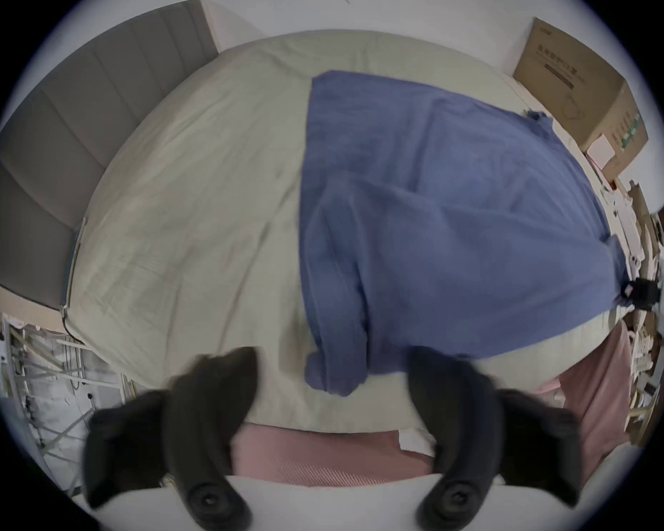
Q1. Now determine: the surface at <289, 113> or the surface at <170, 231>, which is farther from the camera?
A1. the surface at <289, 113>

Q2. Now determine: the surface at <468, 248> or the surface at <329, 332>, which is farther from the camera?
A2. the surface at <468, 248>

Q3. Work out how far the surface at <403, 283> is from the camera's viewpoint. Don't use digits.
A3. sixteen centimetres

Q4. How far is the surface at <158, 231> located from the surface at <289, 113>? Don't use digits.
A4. twenty centimetres

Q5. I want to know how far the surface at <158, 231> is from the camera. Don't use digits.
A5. sixteen centimetres

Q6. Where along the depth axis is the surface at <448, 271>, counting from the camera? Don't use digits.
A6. sixteen centimetres

